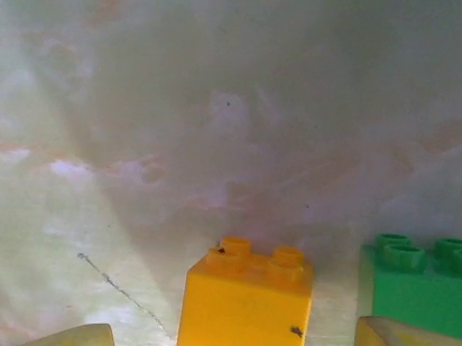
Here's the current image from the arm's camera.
1. A tight bounding box around the green brick at (x=436, y=293) must grow to also include the upright orange brick at (x=240, y=344). Which side edge has to be pushed outward, the left or right one?
left
2. Does a push to the right in the image carry the upright orange brick at (x=240, y=344) toward or away from the green brick at (x=436, y=293)?
toward
